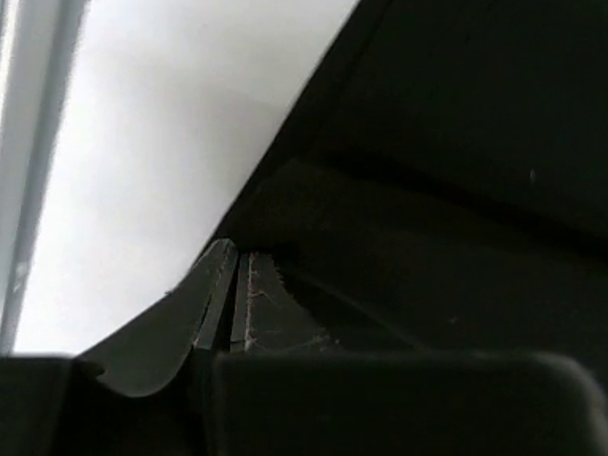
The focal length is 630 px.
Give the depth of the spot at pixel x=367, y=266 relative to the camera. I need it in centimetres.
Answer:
It's about 20.4 cm away.
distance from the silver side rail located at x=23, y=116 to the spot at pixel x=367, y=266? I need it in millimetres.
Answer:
About 157 mm.
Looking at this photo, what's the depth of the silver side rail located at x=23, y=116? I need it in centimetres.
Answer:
Around 25.1 cm.
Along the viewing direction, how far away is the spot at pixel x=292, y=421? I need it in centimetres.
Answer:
It's about 3.3 cm away.
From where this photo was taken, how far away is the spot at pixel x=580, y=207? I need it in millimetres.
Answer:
It's 184 mm away.
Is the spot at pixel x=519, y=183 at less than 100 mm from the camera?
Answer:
No.
